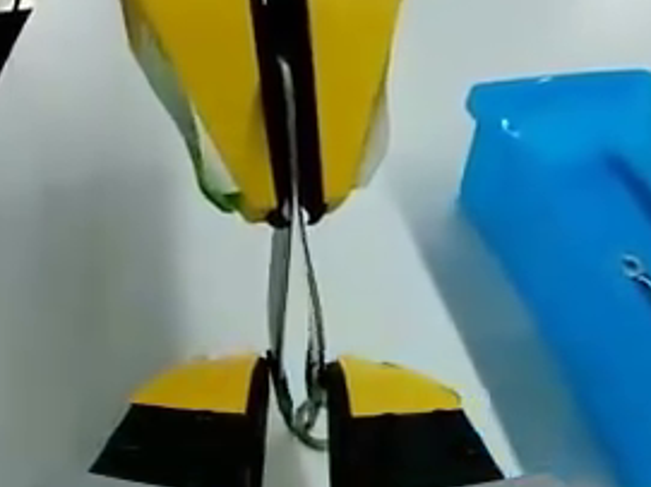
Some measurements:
what is distance of pixel [265, 272] to the camera
[1] 15 in [2] 8 in [3] 4 in [4] 2 in
=> 2
what is distance of pixel [224, 433] to the camera
[1] 1 in [2] 6 in [3] 2 in [4] 3 in
=> 4
what is distance of pixel [54, 125] to the camera
[1] 5 in [2] 9 in [3] 19 in [4] 2 in
=> 2
what is distance of pixel [589, 137] to the camera
[1] 16 in [2] 9 in
=> 2
what is distance of pixel [560, 389] to the camera
[1] 6 in [2] 9 in
=> 1
what is distance of pixel [80, 269] to the camera
[1] 7 in [2] 11 in
=> 1
Let me check the distance from pixel [589, 137] to pixel [54, 125].
[1] 11 in [2] 20 in
=> 1
How far is pixel [359, 401] from me, looking through this camera?
[1] 22 in [2] 12 in [3] 4 in [4] 7 in
=> 3
